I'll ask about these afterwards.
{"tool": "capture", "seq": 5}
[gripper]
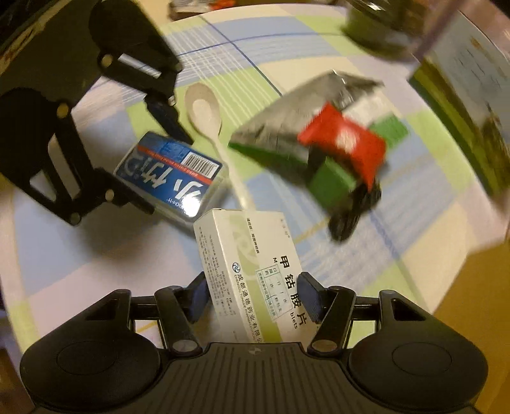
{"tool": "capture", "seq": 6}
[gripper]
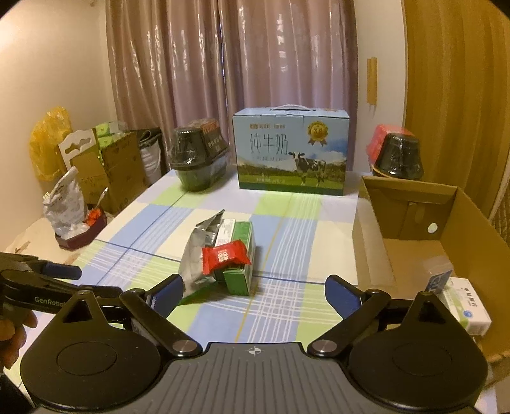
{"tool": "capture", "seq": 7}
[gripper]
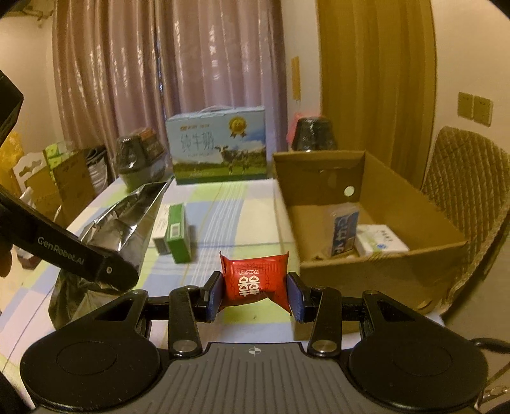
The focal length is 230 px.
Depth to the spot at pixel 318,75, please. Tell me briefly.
About 68.1cm from the camera.
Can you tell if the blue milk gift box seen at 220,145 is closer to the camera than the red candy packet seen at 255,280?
No.
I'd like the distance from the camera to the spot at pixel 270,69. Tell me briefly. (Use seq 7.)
Its depth is about 127.5cm.
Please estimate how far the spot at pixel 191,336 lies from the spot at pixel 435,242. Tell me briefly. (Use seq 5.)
Looks like 27.9cm.
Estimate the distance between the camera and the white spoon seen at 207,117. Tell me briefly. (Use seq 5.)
It's roughly 21.1cm from the lens.
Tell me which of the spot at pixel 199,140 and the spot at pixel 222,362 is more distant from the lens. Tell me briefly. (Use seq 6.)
The spot at pixel 199,140 is further.
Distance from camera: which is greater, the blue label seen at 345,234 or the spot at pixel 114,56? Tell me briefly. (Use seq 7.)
The spot at pixel 114,56, it's more distant.
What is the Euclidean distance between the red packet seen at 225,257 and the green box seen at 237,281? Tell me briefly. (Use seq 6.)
My estimate is 4.2cm.
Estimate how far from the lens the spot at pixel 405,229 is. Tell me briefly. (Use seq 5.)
21.3cm or so.
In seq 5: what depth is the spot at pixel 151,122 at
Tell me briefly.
The spot at pixel 151,122 sits about 20.3cm away.
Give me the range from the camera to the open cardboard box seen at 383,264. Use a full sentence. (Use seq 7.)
The camera is 19.5cm from the open cardboard box seen at 383,264.
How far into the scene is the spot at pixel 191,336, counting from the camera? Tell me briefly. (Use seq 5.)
6.1cm from the camera.
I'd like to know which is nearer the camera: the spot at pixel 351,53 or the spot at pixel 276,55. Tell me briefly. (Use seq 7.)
The spot at pixel 351,53 is nearer.
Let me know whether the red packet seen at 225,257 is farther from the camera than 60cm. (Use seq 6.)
No.
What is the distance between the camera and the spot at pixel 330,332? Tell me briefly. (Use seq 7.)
6.1cm from the camera.
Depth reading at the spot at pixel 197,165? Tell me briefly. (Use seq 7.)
The spot at pixel 197,165 sits about 65.3cm away.
